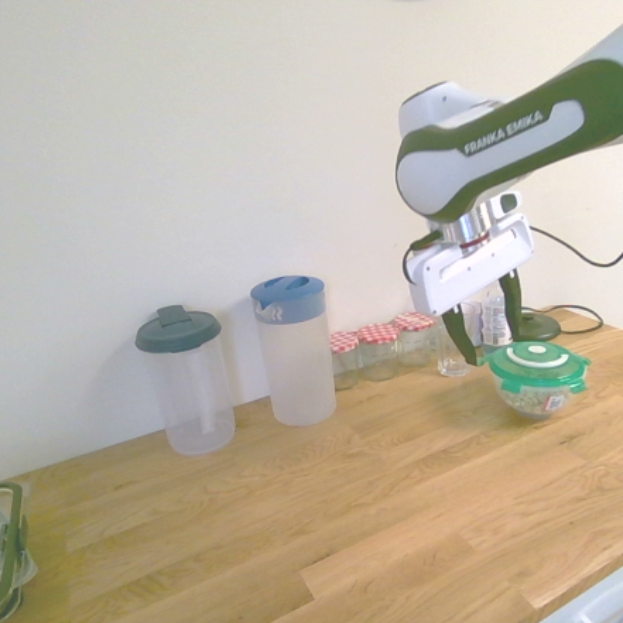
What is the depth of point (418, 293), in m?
0.714
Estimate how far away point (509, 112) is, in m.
0.477
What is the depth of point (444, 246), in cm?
71.3
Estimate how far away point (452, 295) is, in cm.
73.1
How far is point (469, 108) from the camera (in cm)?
61.7
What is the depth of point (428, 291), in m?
0.710
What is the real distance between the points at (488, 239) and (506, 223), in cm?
3.4
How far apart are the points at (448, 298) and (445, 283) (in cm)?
2.1
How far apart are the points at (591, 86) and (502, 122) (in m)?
0.080
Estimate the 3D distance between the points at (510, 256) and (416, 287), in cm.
15.4
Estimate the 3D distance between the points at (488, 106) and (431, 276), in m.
0.207
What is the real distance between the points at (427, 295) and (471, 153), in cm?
22.8
